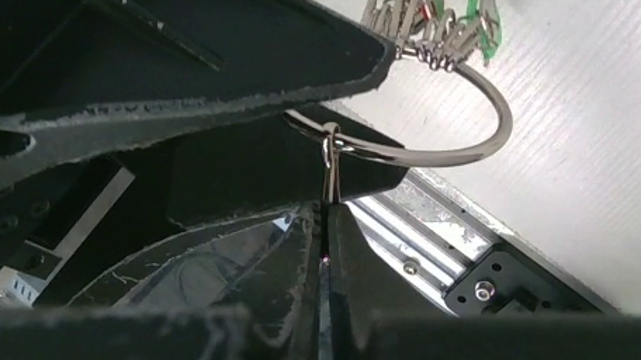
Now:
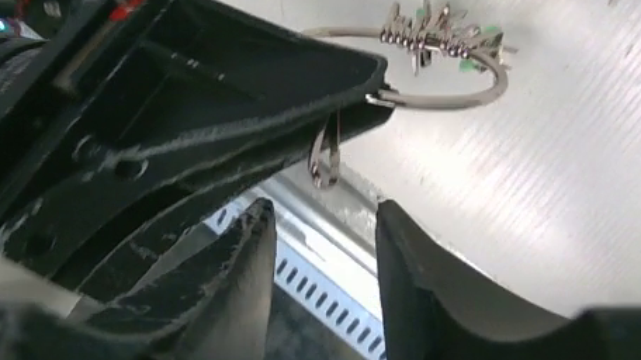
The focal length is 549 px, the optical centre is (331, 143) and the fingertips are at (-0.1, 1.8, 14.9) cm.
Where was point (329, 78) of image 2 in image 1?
[315, 59]
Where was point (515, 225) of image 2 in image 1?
[526, 169]
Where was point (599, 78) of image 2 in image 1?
[629, 8]
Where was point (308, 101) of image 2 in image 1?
[280, 90]
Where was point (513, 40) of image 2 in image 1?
out of view
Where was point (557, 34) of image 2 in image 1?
out of view
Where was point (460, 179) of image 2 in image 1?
[467, 120]
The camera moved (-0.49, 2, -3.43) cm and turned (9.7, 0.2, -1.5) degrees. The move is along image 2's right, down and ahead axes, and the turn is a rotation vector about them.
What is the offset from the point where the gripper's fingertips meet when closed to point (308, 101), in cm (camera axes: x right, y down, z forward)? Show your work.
Match in image 1: (280, 90)
Lens distortion: small
With the camera's turn undone = (280, 90) rotated by (-9.7, -0.2, 1.5) degrees = (278, 182)
Shift in y = 182 − 101 = 81 px
Pixels from centre = 182 − 143 = 39 px
Depth = (focal length × move down − pixels from centre × move ahead) / shift = (549 × 2 − 39 × (-3.43)) / 81 = (1098 − (-133.77)) / 81 = 1231.77 / 81 = 15.2 cm
Right of the camera = (x − centre x) × depth / focal length = (308 − 331) × 15.2 / 549 = -0.6 cm
Down from the camera = (y − centre y) × depth / focal length = (101 − 143) × 15.2 / 549 = -1.2 cm
From the fingertips = (right, down, depth) − fingertips = (-0.6, -1.2, 15.2) − (-0.1, 1.8, 14.9) = (-0.5, -3.0, 0.3) cm
Between the fingers? no
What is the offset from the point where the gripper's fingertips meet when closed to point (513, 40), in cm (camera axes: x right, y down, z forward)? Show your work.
Match in image 1: out of view, so can't triangulate
Estimated depth ≈ 33.2 cm
Right of the camera = (x − centre x) × depth / focal length = (513 − 331) × 33.2 / 549 = 11.0 cm
Down from the camera = (y − centre y) × depth / focal length = (40 − 143) × 33.2 / 549 = -6.2 cm
From the fingertips = (right, down, depth) − fingertips = (11.0, -6.2, 33.2) − (-0.1, 1.8, 14.9) = (11.1, -8.0, 18.3) cm
Between the fingers? no
